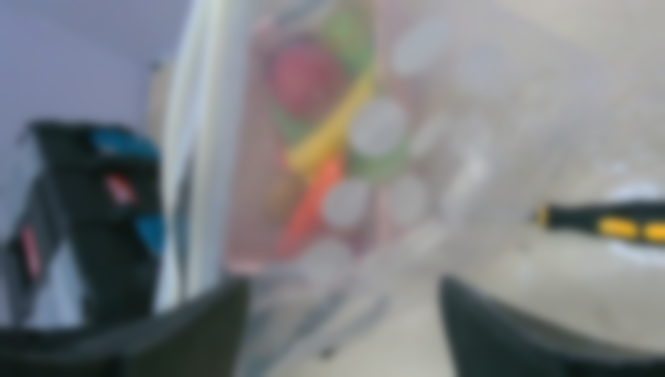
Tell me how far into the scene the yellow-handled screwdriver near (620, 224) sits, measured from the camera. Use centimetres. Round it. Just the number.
25
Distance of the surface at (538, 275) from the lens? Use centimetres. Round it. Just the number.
30
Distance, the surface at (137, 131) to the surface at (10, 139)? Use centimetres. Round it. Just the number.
21
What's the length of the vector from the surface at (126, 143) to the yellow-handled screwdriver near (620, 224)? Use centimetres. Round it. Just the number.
60
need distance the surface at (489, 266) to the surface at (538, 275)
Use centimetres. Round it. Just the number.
4
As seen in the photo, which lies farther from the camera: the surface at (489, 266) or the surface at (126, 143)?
surface at (126, 143)
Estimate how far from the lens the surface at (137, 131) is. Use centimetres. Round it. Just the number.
80
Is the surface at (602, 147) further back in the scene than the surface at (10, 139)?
No
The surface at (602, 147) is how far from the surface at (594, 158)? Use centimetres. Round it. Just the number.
1
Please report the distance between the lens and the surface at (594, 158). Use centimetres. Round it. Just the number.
29
